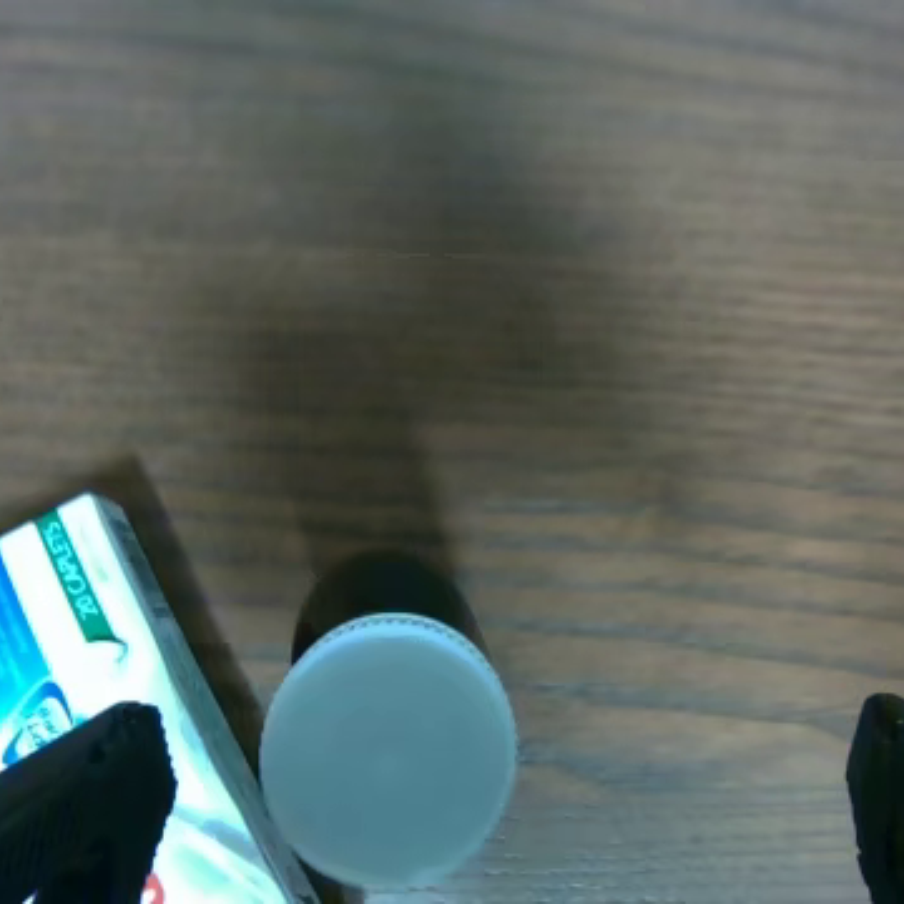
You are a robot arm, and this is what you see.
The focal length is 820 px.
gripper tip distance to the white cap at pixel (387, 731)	1.2 centimeters
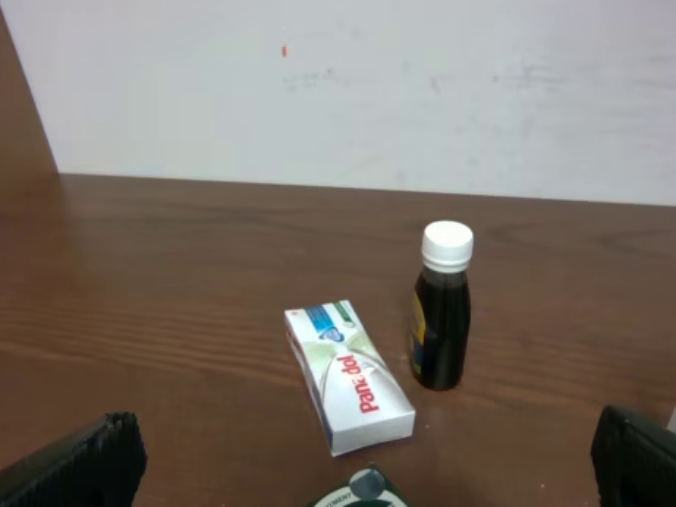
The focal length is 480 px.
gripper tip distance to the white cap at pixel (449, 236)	19.6 centimeters
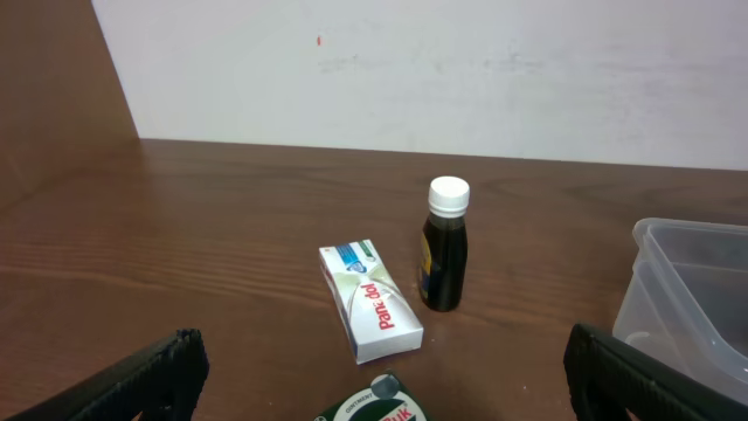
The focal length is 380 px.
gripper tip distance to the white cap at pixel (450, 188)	19.5 centimeters
